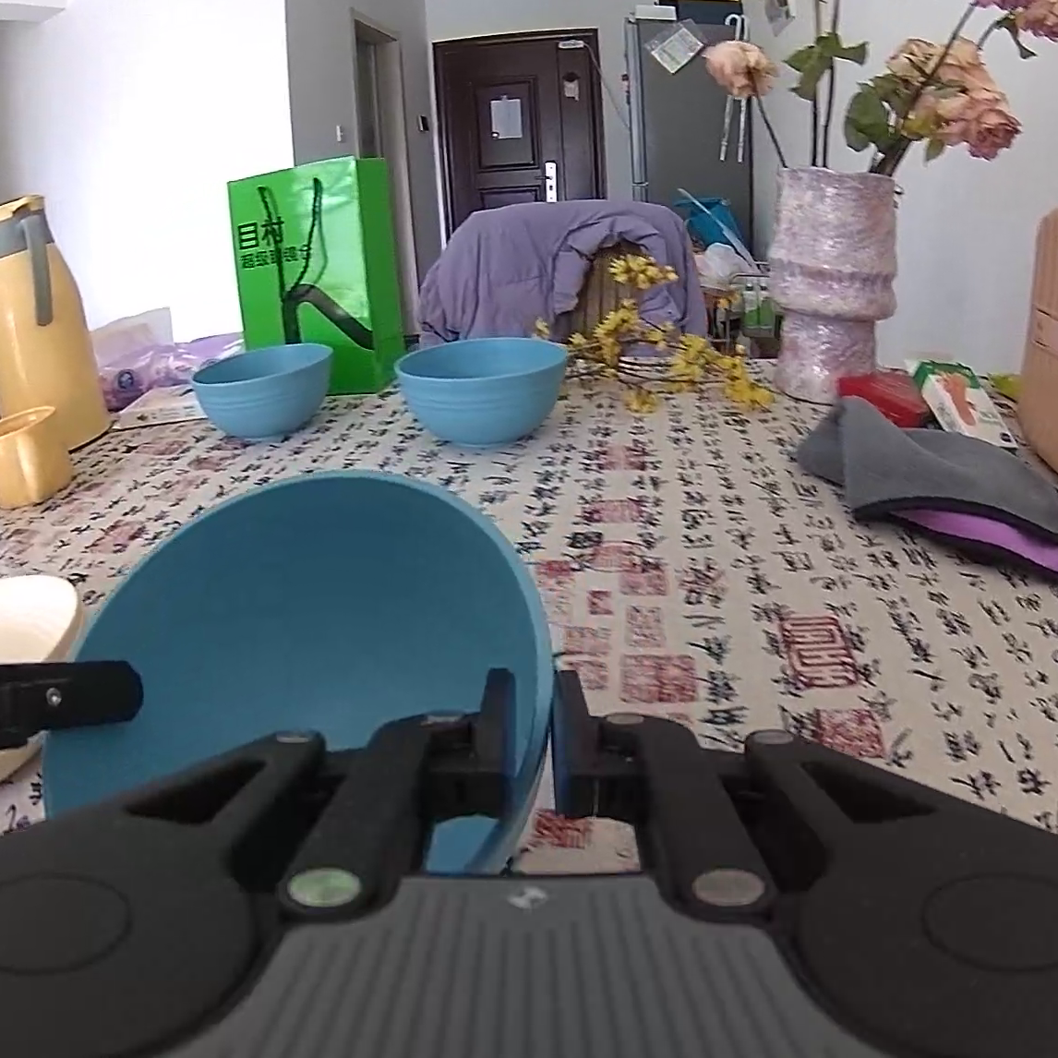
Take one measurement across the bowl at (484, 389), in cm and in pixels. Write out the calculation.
Real size ≈ 12.3 cm
Opposite edges: (402, 392), (558, 392)
Apparent size = 558 - 402 = 156 px
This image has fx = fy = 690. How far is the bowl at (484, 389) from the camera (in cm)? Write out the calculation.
Depth = focal length × real size / apparent size = 690 × 12.3 / 156 = 54.4 cm
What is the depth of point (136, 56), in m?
2.27
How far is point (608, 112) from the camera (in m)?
4.10
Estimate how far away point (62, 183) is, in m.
2.60
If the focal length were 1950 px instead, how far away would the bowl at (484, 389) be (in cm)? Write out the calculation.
Depth = focal length × real size / apparent size = 1950 × 12.3 / 156 = 153.8 cm
